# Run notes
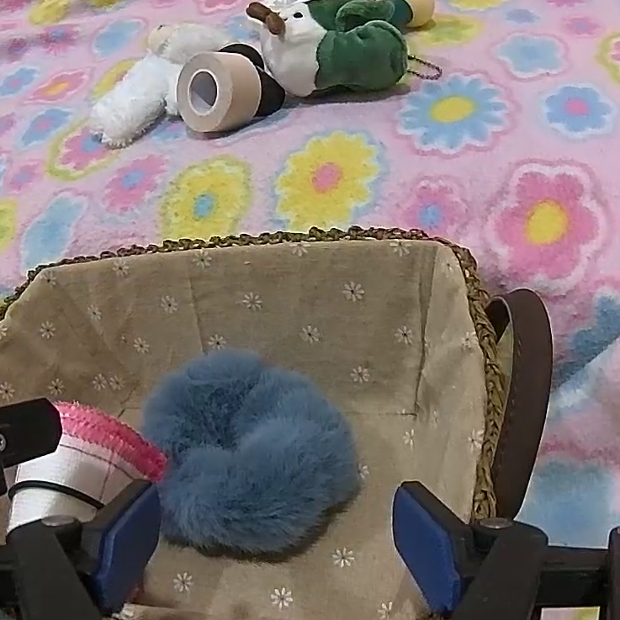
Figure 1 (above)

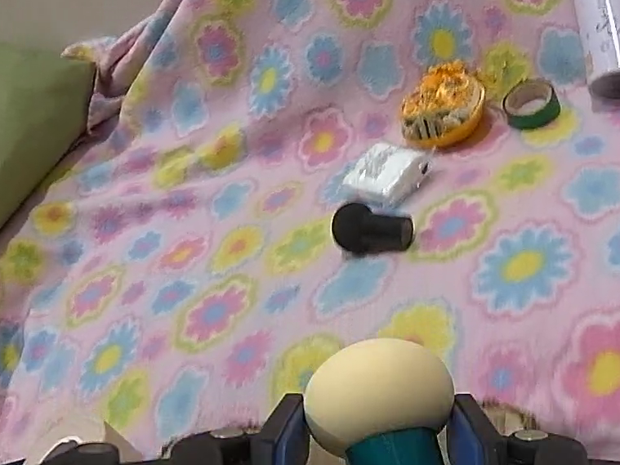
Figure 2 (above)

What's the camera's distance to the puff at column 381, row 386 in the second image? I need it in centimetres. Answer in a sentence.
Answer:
Its depth is about 12.5 centimetres.
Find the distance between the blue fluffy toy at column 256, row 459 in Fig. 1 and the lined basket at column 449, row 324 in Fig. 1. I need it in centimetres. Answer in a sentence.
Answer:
I'd say 9.8 centimetres.
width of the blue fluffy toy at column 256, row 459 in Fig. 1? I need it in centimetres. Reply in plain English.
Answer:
The blue fluffy toy at column 256, row 459 in Fig. 1: about 8.4 centimetres.
